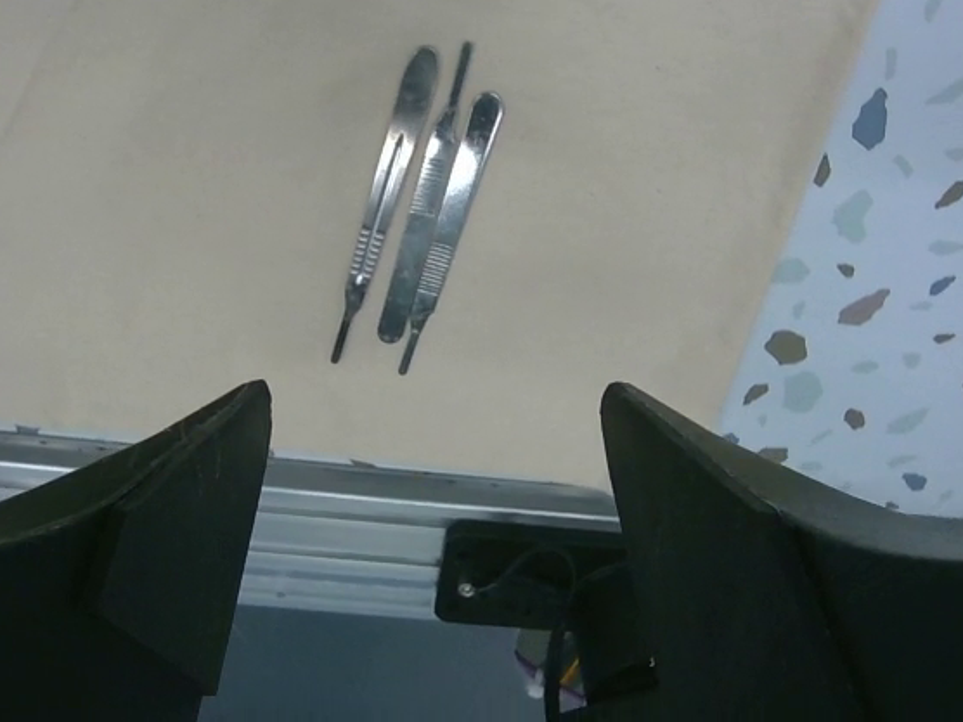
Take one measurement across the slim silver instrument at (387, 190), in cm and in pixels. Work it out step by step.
Physical size ~ 13.3 cm
Opposite edges: (340, 357), (429, 47)
Apparent size = sqrt((429 - 340)**2 + (357 - 47)**2) = 323 px
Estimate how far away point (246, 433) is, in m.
0.131
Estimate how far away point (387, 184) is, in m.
0.260
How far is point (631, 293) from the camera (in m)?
0.283
